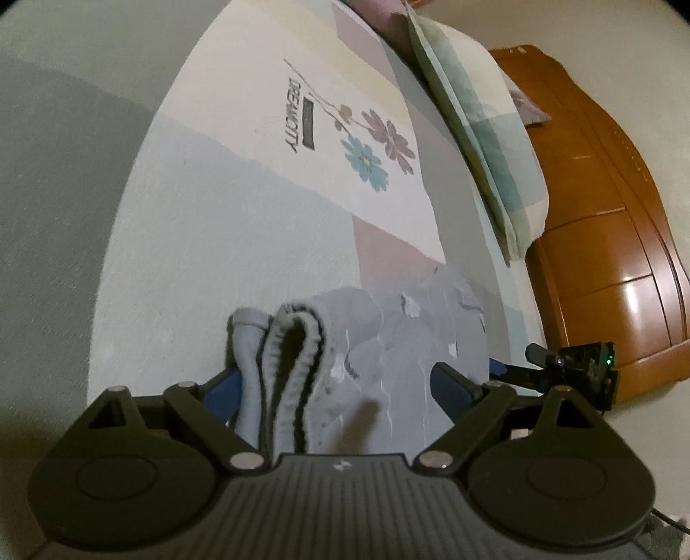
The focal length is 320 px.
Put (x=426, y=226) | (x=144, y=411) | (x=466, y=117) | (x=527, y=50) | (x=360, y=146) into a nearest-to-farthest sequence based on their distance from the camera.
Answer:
(x=144, y=411), (x=360, y=146), (x=426, y=226), (x=466, y=117), (x=527, y=50)

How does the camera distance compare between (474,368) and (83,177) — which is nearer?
(83,177)

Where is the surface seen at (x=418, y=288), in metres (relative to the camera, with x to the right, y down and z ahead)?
(0.069, -0.002, 0.288)

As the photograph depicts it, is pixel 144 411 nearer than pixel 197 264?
Yes

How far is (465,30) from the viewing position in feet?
5.15

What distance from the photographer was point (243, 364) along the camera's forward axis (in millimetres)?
136

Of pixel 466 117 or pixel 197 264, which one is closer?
pixel 197 264

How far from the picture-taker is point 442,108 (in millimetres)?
698

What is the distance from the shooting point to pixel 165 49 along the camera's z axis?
0.16 metres

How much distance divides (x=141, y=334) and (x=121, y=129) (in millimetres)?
110

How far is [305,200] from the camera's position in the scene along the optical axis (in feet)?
0.74

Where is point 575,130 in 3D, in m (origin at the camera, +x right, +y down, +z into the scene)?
(0.961, -0.665, 0.944)

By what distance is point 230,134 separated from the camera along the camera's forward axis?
7.34 inches

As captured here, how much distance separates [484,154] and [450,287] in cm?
51.9

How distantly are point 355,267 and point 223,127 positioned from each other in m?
0.14

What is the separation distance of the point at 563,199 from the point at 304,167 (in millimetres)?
1106

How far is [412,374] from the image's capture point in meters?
0.22

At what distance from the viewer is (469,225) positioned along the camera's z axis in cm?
53.2

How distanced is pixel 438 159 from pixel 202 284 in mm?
503

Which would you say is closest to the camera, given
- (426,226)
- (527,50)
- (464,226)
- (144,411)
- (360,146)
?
(144,411)

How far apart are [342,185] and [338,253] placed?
0.07 metres

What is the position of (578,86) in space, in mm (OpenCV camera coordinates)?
(1120, -970, 972)

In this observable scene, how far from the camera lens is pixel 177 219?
0.14 metres
